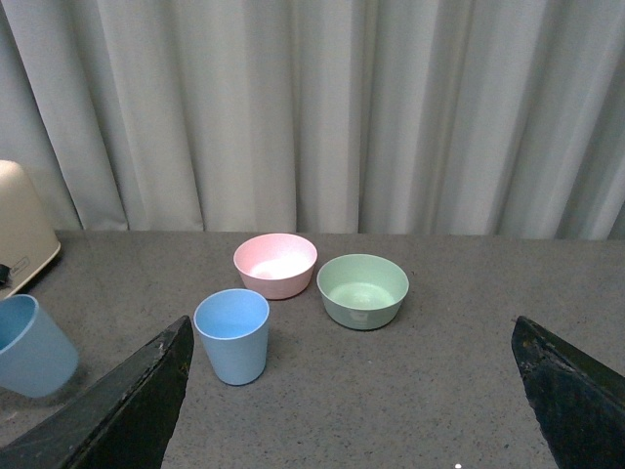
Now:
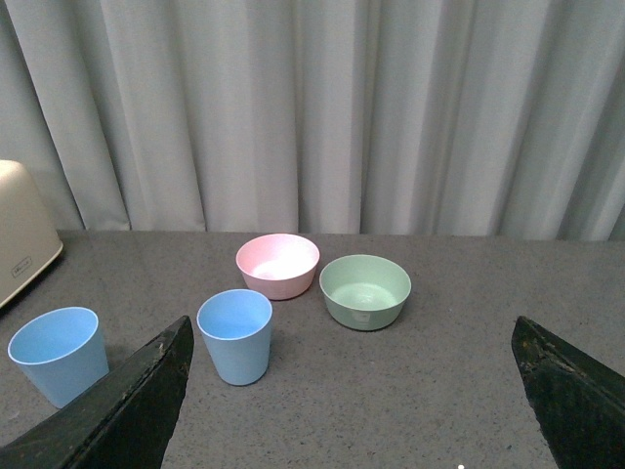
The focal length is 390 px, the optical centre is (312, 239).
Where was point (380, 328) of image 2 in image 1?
[378, 328]
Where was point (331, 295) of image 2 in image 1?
[329, 295]
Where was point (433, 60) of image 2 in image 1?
[430, 59]
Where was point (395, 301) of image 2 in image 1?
[392, 300]
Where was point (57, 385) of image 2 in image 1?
[53, 385]
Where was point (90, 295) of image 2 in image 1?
[87, 295]
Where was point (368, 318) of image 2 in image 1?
[366, 317]
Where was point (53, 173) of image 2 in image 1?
[50, 173]
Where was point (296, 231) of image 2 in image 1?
[294, 230]
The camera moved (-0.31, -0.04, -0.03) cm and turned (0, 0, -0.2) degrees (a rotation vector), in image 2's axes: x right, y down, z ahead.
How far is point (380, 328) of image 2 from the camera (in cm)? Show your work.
Match in image 1: (378, 328)
Lens distortion: small
Without the rotation = (378, 328) rotated by (0, 0, 0.2) degrees = (378, 328)
Parallax in x = 378 − 380 = -2 px, too small to triangulate
Estimated depth ≈ 49.4 cm
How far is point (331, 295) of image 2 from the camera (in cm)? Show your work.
Match in image 1: (329, 295)
Lens distortion: small
Without the rotation = (329, 295) rotated by (0, 0, 0.2) degrees = (329, 295)
Parallax in x = 329 − 331 = -2 px, too small to triangulate
Estimated depth ≈ 53.3 cm
